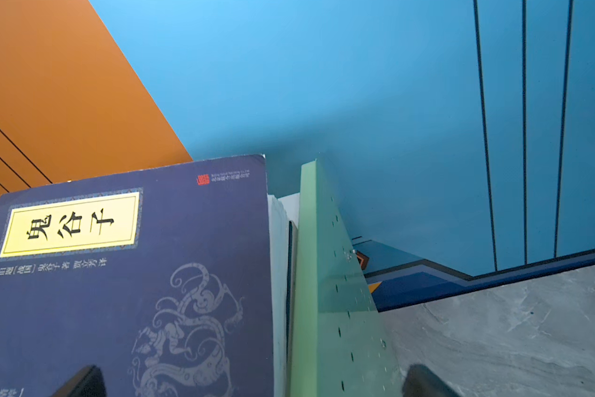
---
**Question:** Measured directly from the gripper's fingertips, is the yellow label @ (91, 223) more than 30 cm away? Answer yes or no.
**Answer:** no

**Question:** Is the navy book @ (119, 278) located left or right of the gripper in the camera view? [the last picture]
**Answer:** left

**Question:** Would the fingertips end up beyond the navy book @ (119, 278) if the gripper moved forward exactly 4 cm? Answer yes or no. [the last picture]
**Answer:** no

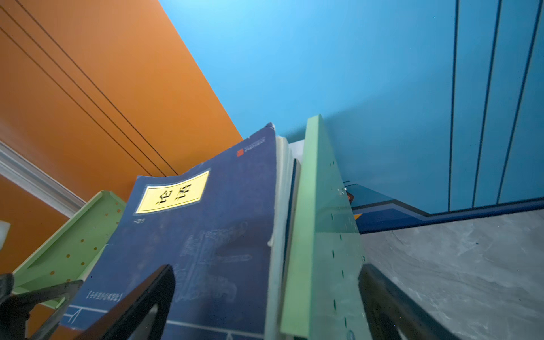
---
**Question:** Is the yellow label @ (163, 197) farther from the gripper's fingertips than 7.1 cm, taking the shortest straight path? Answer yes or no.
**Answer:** yes

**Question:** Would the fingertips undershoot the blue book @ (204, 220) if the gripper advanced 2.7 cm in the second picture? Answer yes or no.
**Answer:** yes

